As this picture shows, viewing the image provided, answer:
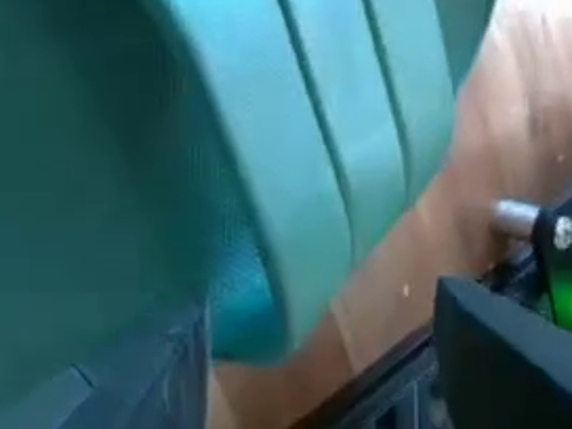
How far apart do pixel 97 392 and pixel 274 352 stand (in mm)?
78

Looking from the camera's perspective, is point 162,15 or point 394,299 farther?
point 394,299

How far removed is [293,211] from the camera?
0.129 metres

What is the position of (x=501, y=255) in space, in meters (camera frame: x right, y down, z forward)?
(0.082, 0.015, 0.263)

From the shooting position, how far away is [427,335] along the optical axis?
243 mm

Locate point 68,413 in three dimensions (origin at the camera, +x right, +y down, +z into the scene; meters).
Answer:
(-0.020, 0.019, 0.064)

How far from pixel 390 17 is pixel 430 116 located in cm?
2.7

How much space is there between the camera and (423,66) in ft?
0.505

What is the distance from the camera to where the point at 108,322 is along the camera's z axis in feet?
0.549

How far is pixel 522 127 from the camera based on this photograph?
25.9cm

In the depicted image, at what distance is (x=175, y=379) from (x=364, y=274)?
0.153m

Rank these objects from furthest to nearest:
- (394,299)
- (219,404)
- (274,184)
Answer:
(394,299) > (219,404) > (274,184)

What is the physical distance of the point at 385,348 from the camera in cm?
23.9

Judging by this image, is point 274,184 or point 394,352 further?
point 394,352

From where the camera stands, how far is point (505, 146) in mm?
255

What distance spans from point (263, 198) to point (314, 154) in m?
0.015

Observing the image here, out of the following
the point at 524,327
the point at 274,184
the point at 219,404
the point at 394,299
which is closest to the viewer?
the point at 524,327

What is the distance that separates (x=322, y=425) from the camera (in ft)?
0.727

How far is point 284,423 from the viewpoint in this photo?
8.64 inches

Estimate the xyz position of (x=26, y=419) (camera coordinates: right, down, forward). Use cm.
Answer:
(-2.4, 1.9, 6.3)

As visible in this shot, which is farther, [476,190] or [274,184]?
[476,190]

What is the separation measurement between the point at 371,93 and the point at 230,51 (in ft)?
0.130

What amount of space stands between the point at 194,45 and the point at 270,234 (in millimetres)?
37
